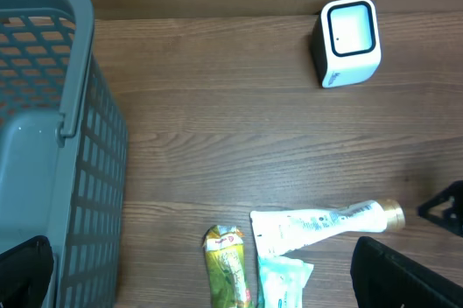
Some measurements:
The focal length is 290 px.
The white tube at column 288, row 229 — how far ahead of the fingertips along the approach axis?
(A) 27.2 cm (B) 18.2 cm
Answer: A
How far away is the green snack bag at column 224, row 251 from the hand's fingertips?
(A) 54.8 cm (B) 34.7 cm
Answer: B
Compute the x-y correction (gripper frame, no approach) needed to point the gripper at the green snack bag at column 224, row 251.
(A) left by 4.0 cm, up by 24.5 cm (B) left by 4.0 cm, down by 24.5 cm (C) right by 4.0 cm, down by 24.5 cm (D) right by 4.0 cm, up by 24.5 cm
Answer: C
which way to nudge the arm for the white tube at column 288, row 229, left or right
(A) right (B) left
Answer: A
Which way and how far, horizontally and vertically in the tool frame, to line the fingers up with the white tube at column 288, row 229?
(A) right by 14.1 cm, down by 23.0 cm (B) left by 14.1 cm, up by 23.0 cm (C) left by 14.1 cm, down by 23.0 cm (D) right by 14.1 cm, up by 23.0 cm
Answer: A
